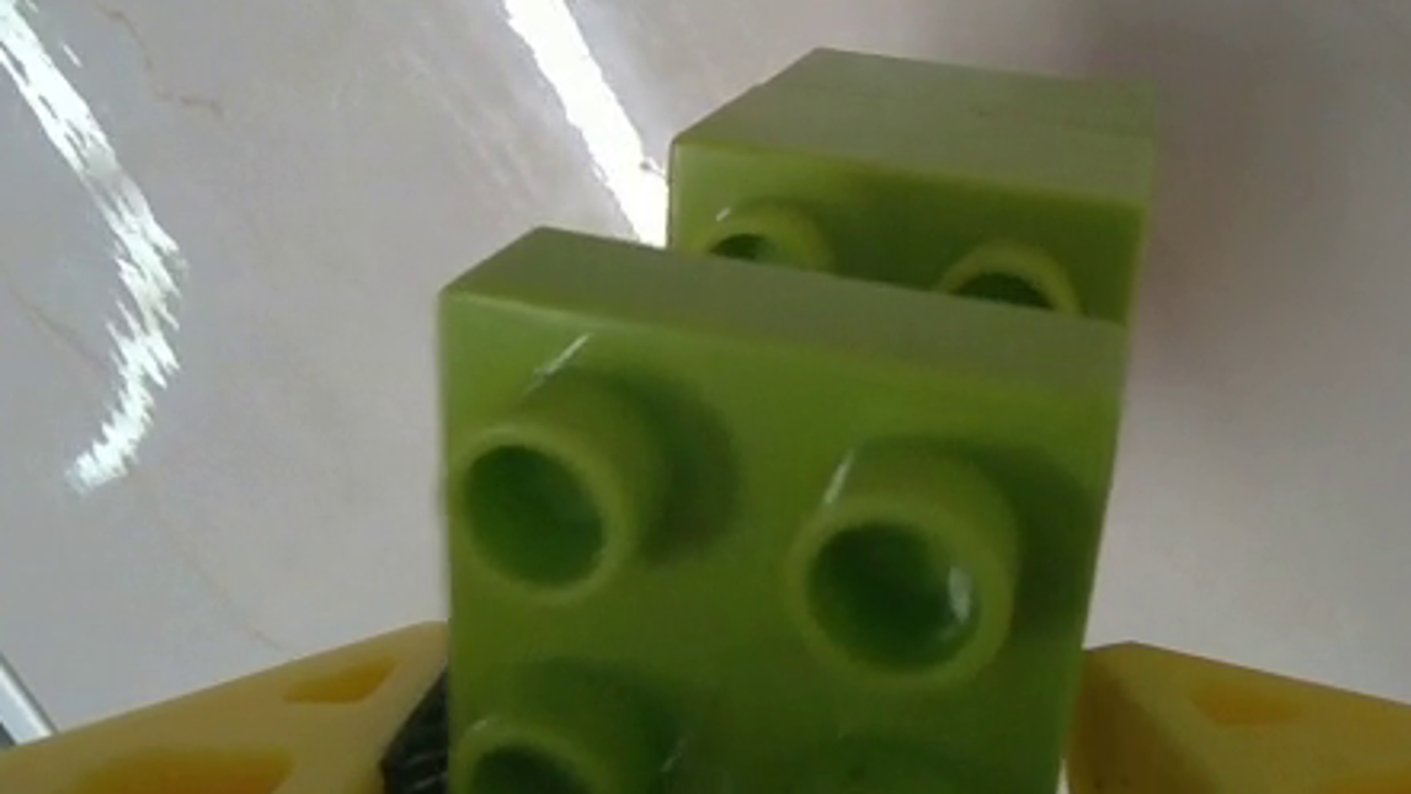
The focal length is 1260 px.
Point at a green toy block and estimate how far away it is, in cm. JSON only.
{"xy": [779, 513], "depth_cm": 6.4}
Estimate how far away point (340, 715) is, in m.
0.075
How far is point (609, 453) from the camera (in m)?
0.061
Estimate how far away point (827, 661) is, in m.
0.062
